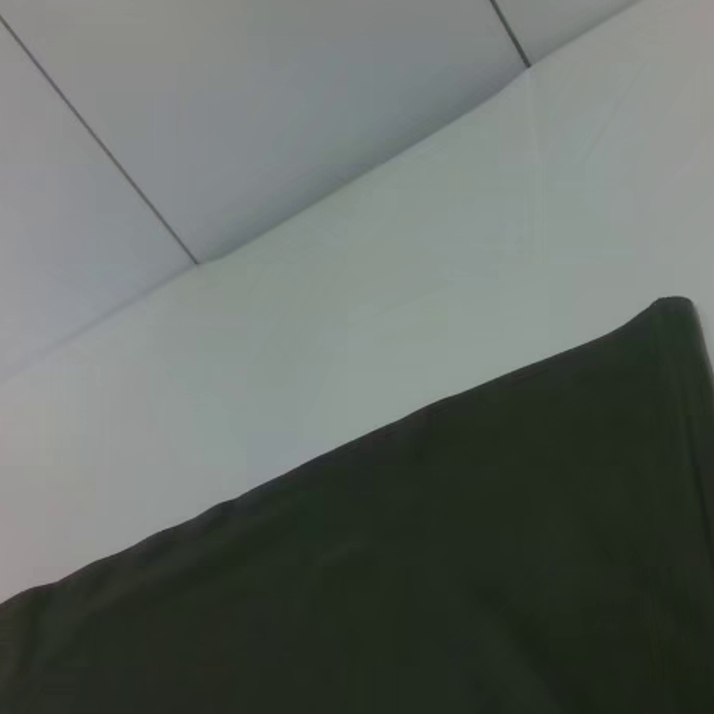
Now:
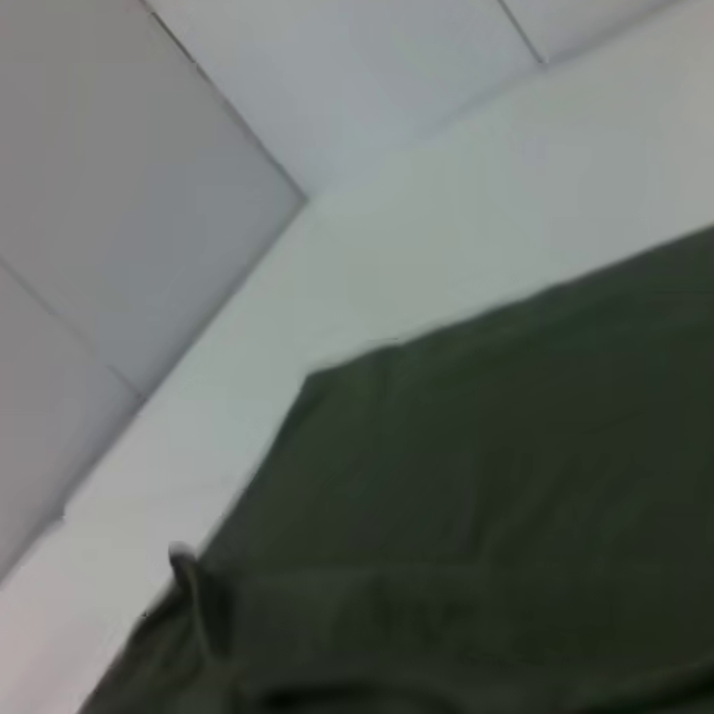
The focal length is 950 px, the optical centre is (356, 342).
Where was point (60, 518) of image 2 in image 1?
out of view
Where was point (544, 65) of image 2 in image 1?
[200, 263]
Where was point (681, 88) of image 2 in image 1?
[333, 283]
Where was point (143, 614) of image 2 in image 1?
out of view
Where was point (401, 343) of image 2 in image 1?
[55, 584]
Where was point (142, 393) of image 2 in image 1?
out of view
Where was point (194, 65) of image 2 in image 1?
out of view
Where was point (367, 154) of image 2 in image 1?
[20, 357]
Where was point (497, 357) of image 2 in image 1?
[164, 595]
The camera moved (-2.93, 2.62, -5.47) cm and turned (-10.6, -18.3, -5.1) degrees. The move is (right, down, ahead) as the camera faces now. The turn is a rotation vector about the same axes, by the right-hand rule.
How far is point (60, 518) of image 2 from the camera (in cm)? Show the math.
Same point in image 1: out of view, so can't triangulate
Depth by eye ≈ 96.7 cm
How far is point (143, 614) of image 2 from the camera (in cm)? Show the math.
Same point in image 1: out of view, so can't triangulate
Depth by eye ≈ 65.7 cm
